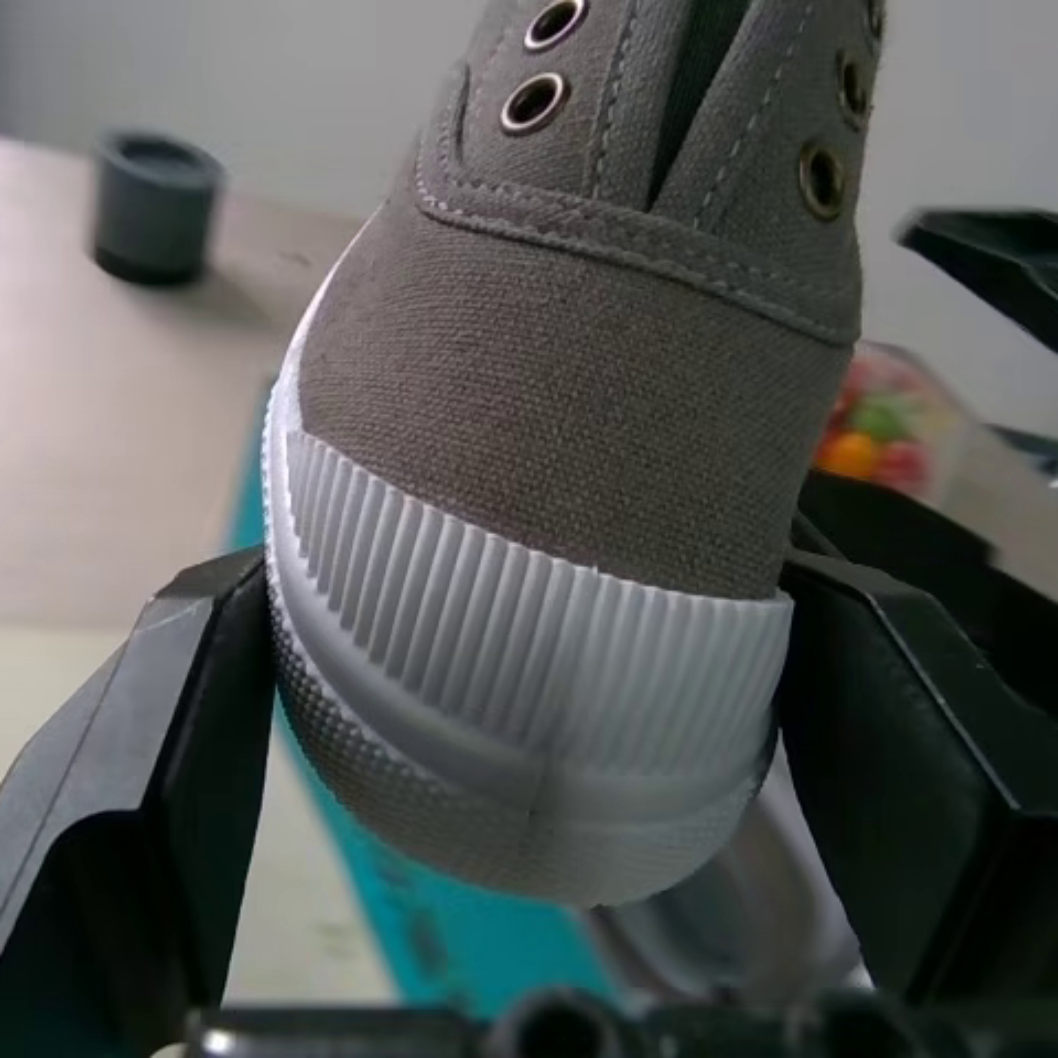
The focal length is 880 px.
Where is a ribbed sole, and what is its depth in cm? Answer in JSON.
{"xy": [547, 726], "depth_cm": 7.1}
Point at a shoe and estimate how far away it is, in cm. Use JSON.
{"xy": [563, 373], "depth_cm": 7.2}
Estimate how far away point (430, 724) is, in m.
0.073
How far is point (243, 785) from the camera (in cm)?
8.2
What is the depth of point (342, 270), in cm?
9.7
